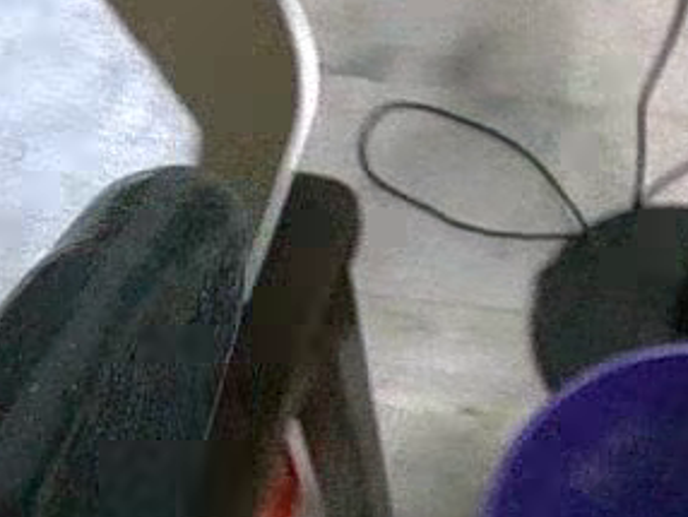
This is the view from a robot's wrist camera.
Q1. Depth of the point at (472, 46) from the viewer? Use a full sentence.
A1. From the lens, the point at (472, 46) is about 114.7 centimeters away.

Q2. What depth would a depth sensor at the camera report for the point at (431, 85)? Use a full sentence.
A2. From the lens, the point at (431, 85) is about 111.3 centimeters away.

Q3. farther from camera: the point at (532, 109) than the point at (90, 277)?
A3. yes

Q4. From the camera, how far is the point at (597, 191)? Use a full sentence.
A4. The camera is separated from the point at (597, 191) by 101.1 centimeters.

Q5. Along the viewing direction, how far away is the point at (431, 162)? Use a full sentence.
A5. Seen from the camera, the point at (431, 162) lies at a depth of 104.6 centimeters.

Q6. Does the point at (374, 169) lie beyond 43 centimeters of the camera?
A6. yes

Q7. What's the straight distance from the point at (431, 85) over to the point at (597, 191)? Use a full sentence.
A7. The distance from the point at (431, 85) to the point at (597, 191) is 23.4 centimeters.

